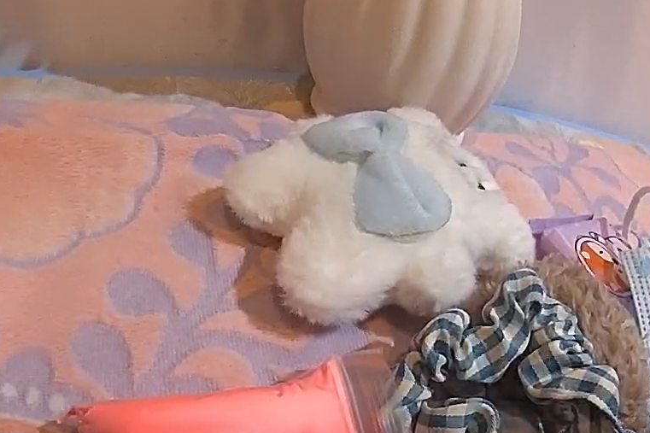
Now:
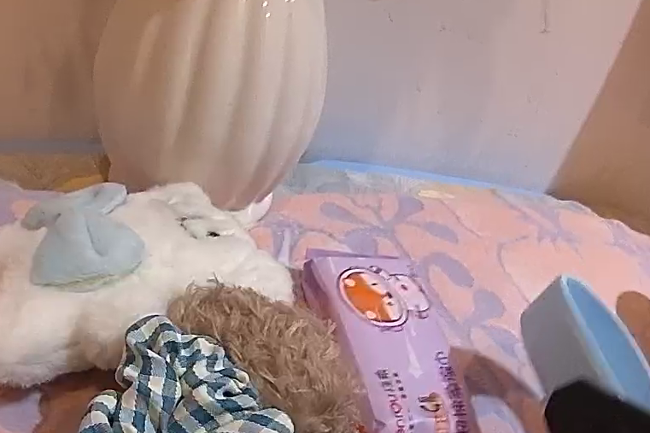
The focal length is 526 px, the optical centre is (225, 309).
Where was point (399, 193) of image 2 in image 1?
[564, 139]
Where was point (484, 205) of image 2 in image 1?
[635, 159]
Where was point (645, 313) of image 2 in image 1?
out of view
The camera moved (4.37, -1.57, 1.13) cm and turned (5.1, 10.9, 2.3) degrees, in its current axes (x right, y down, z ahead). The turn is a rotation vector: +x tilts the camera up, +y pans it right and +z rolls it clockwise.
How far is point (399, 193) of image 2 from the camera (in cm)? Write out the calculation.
Match in image 1: (564, 139)
Lens distortion: too large to triangulate
Estimated depth ≈ 26.5 cm
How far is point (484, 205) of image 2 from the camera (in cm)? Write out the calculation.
Match in image 1: (635, 159)
Lens distortion: too large to triangulate
Estimated depth ≈ 27.6 cm
